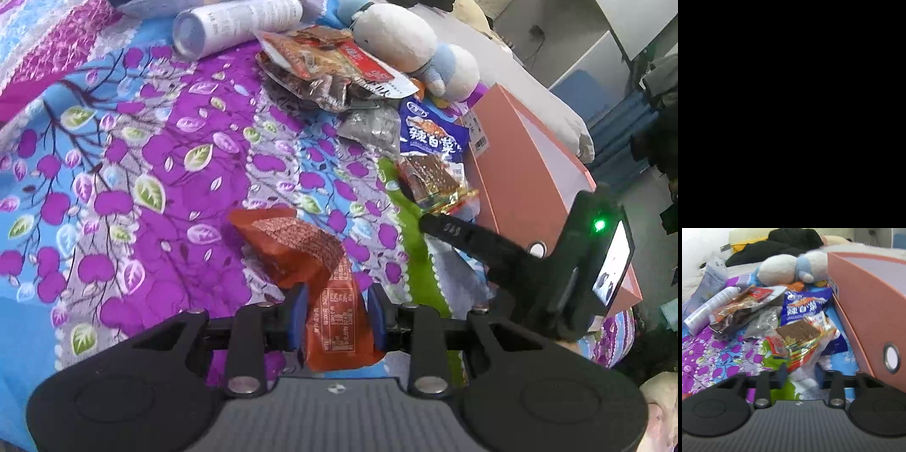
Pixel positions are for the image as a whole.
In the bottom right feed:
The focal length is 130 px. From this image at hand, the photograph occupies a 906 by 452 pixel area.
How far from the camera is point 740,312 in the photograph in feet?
0.830

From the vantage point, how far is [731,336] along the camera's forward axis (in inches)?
10.14

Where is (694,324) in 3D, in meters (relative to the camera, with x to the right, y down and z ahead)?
(-0.269, -0.038, 0.267)

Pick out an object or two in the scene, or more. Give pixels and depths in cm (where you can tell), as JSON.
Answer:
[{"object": "white can", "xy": [711, 309], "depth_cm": 30.9}, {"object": "pink box", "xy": [875, 314], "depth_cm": 10.2}, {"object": "plush toy", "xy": [791, 269], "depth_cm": 31.8}, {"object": "blue packet", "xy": [805, 305], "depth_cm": 25.1}, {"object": "gold-and-red packet", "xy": [798, 338]}]

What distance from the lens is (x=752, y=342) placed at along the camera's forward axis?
23.6 centimetres

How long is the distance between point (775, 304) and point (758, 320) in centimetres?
6.3

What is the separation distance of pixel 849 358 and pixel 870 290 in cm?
10.4

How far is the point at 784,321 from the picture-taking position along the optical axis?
0.242 m

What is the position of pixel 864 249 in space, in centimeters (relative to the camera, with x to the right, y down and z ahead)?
(44.5, -58.0, 57.2)

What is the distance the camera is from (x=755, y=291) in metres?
0.349

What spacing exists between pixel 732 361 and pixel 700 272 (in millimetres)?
859

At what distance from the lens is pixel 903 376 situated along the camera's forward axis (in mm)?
64

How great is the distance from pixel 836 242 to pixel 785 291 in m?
0.968

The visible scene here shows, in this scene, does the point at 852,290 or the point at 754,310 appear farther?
the point at 754,310

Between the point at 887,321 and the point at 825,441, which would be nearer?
the point at 825,441

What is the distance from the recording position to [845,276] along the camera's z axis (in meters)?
0.165

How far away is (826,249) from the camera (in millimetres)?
626

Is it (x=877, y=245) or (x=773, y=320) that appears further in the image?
(x=877, y=245)
